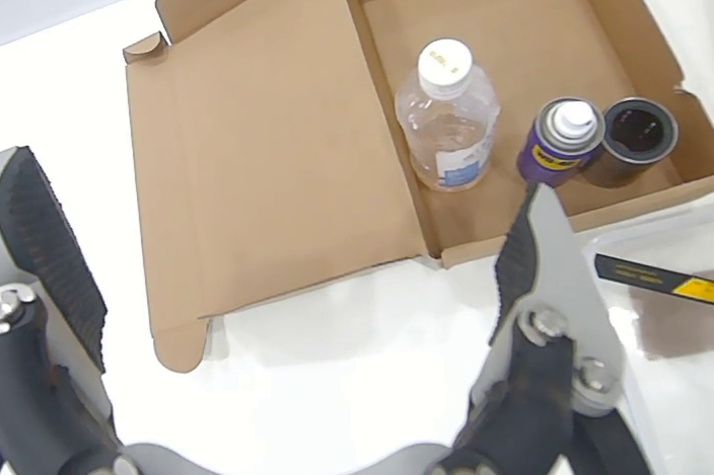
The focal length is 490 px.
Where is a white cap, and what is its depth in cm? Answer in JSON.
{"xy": [445, 65], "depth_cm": 27.3}
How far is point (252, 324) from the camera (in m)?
0.45
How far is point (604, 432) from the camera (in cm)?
8.0
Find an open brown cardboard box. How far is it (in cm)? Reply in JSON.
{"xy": [234, 116], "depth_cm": 48.0}
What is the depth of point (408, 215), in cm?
37.4
